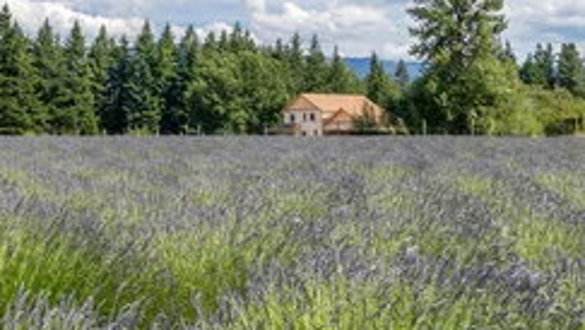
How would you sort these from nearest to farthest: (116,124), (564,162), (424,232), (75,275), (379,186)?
(75,275) → (424,232) → (379,186) → (564,162) → (116,124)

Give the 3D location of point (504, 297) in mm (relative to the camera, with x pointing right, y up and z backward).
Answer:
(804, -505, -3653)

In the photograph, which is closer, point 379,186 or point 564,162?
point 379,186

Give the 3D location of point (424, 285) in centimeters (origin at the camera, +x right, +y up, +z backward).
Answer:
(51, -47, -366)

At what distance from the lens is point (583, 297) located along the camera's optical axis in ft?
12.9

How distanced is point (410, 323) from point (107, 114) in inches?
2960

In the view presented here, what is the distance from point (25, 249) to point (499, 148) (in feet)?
62.1

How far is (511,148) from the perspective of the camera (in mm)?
22185

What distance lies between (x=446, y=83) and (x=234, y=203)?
41715 millimetres

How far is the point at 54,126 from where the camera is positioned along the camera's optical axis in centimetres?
6331

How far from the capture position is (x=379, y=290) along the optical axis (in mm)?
3597

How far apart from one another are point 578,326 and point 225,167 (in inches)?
391

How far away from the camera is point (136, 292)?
14.8ft

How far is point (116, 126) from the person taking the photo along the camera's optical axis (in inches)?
3041

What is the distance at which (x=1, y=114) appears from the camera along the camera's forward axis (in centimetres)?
5775

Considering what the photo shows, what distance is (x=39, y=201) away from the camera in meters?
6.93

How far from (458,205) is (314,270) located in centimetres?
386

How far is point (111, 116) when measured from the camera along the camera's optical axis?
7650 cm

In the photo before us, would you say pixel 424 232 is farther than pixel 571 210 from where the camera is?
No

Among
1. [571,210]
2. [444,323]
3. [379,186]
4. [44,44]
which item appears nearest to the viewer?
[444,323]

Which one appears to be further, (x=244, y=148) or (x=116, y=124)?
(x=116, y=124)

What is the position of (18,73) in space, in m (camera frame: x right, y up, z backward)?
(-18.63, 6.16, -58.74)

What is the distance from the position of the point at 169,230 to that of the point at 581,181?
7.08 m
